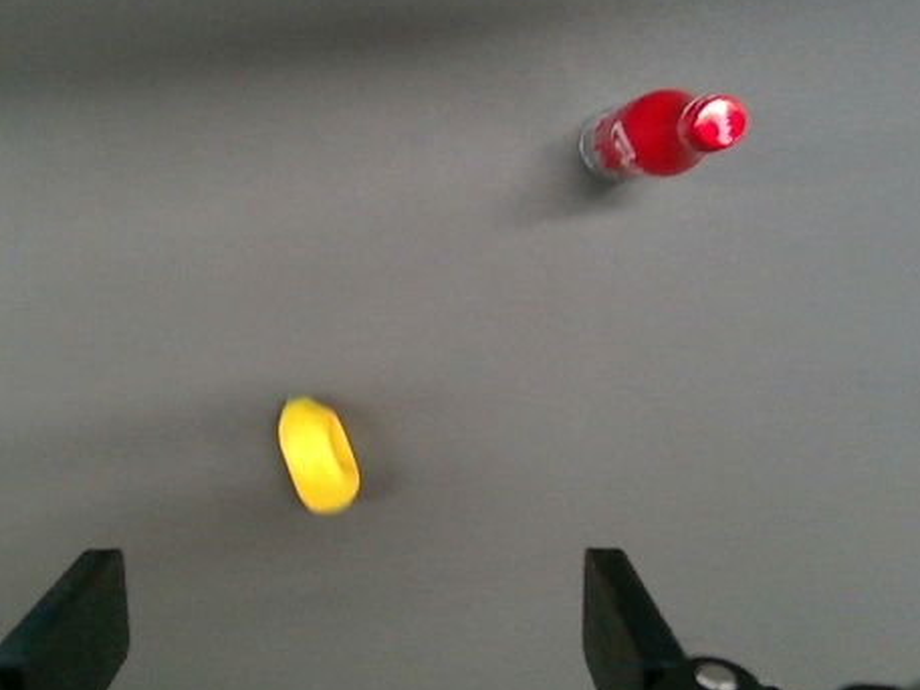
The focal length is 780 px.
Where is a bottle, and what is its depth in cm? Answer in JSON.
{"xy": [662, 134], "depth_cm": 42.8}
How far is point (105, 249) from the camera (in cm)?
56.9
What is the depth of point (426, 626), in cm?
61.2
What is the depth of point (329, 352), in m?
0.583
